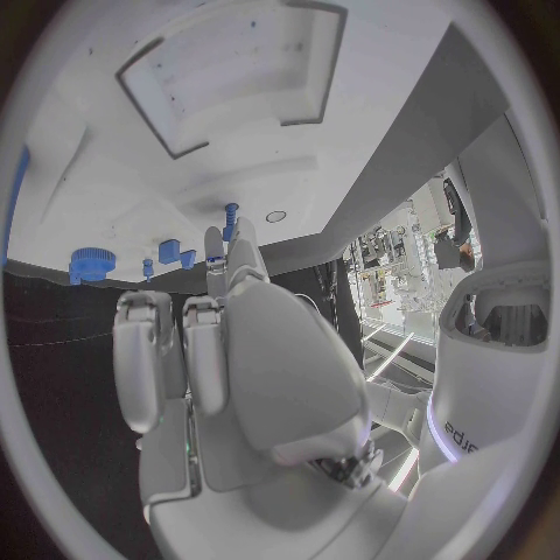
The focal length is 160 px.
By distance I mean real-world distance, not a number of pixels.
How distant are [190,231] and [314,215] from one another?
0.145 m

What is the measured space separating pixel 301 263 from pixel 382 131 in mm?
441

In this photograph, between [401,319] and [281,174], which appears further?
[401,319]

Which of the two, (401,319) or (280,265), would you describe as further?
(401,319)

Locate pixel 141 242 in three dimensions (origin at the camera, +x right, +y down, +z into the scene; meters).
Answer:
(-0.140, -0.032, 0.128)

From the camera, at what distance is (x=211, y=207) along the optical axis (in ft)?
0.386

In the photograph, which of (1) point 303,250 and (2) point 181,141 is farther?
(1) point 303,250

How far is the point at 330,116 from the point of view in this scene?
0.065m

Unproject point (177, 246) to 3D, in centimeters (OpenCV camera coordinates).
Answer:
(-10.5, -2.9, 15.0)

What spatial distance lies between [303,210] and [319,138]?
9.0cm

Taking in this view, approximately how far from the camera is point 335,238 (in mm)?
329

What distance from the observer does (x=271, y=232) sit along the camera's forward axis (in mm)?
206

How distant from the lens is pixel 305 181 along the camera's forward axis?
0.119 m

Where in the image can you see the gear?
(88, 264)

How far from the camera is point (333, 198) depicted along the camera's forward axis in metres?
0.158

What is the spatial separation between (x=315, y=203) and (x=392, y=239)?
345.6 cm

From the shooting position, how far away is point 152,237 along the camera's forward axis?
0.128 meters

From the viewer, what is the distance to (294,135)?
0.244ft
